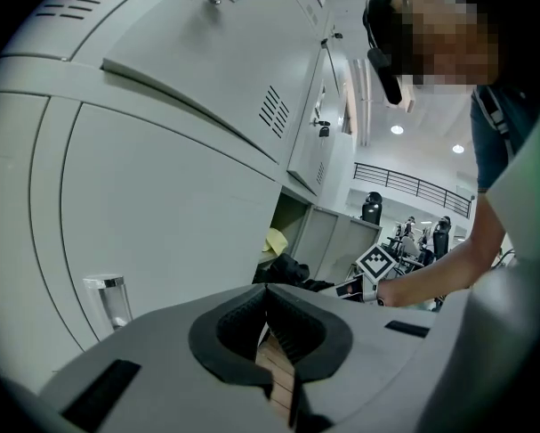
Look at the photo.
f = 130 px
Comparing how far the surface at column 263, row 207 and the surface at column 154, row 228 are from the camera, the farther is the surface at column 263, row 207.
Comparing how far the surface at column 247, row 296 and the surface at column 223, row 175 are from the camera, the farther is the surface at column 223, row 175.
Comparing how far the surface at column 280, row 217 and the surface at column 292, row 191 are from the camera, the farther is the surface at column 280, row 217.
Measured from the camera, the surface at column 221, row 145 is 13.9 centimetres away.
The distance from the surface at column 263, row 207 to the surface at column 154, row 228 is 17.0 centimetres.
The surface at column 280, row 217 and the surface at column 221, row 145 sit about 42.9 centimetres from each other.
